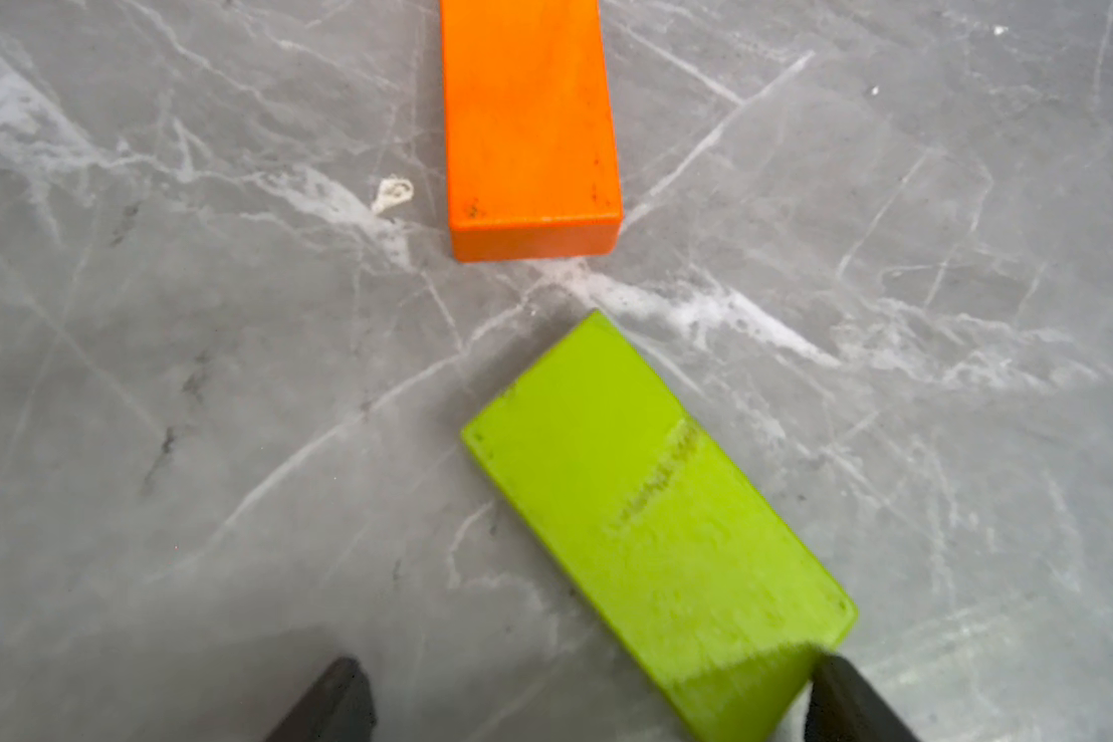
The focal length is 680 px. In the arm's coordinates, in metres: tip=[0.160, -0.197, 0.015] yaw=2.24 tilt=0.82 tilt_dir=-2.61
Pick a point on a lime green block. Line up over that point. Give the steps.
Lime green block: pixel (678, 551)
Spot straight below the gripper: (588, 684)
Offset right in the picture ≈ 0.011 m
Offset up in the picture ≈ 0.018 m
Picture right, in the arm's axes = (cos(yaw), sin(yaw)) = (cos(2.24), sin(2.24)) = (-0.620, 0.784)
Picture up, in the arm's axes = (-sin(yaw), cos(yaw)) = (-0.784, -0.620)
Move = offset right × picture right + offset up × picture up = 0.011 × (-0.620, 0.784) + 0.018 × (-0.784, -0.620) = (-0.021, -0.003) m
Goal = tip + move = (0.160, -0.197) + (-0.021, -0.003) = (0.139, -0.200) m
Length of the move = √((-0.021)² + (-0.003)²) = 0.021 m
Lined up already (within 0.02 m)? 0.021 ≥ 0.02, so no
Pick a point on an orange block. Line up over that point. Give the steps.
Orange block: pixel (530, 125)
Spot straight below the gripper: (588, 684)
Offset right in the picture ≈ -0.012 m
Offset up in the picture ≈ 0.083 m
Picture right, in the arm's axes = (cos(yaw), sin(yaw)) = (cos(2.24), sin(2.24)) = (-0.620, 0.784)
Picture up, in the arm's axes = (-sin(yaw), cos(yaw)) = (-0.784, -0.620)
Move = offset right × picture right + offset up × picture up = -0.012 × (-0.620, 0.784) + 0.083 × (-0.784, -0.620) = (-0.058, -0.061) m
Goal = tip + move = (0.160, -0.197) + (-0.058, -0.061) = (0.102, -0.258) m
Length of the move = √((-0.058)² + (-0.061)²) = 0.084 m
Lined up already (within 0.02 m)? 0.084 ≥ 0.02, so no
